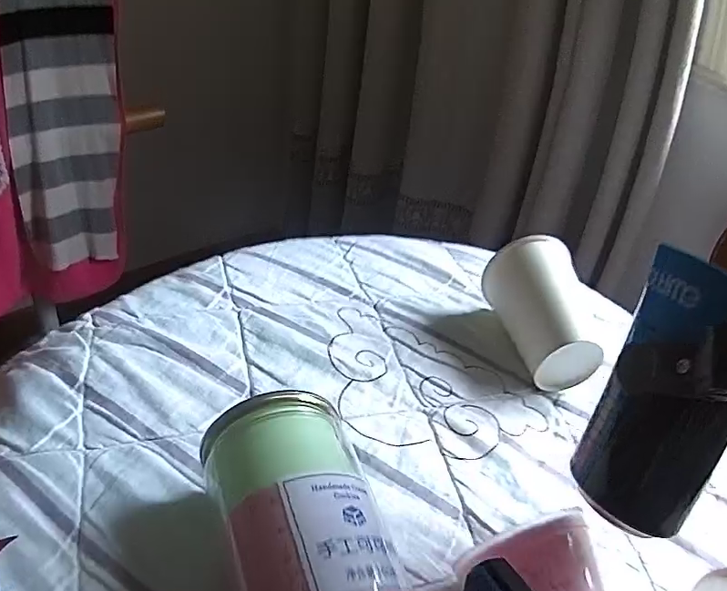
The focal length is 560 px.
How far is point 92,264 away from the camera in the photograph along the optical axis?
1004 millimetres

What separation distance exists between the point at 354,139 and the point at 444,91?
0.806ft

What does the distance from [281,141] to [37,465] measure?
1.393 m

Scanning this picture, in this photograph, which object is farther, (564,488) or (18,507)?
(564,488)

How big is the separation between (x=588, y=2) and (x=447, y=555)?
2.687 feet

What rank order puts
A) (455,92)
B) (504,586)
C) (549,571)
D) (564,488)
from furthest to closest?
(455,92), (564,488), (549,571), (504,586)

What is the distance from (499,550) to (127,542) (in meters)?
0.171

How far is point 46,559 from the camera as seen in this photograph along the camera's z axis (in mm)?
209

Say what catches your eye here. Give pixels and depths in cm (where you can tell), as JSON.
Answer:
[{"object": "glass jar", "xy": [313, 558]}, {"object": "cup", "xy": [669, 403], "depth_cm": 19.4}]

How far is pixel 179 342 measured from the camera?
0.348 meters

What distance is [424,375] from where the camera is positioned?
0.364 metres

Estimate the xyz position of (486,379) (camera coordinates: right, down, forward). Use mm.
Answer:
(84, 53, 373)

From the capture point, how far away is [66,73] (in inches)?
31.94

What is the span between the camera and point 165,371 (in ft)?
1.066

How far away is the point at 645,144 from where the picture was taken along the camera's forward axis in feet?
2.557

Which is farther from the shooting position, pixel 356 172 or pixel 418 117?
pixel 356 172

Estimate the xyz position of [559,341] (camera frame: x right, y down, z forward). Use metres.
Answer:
(0.129, 0.025, 0.351)

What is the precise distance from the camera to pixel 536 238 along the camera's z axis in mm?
395
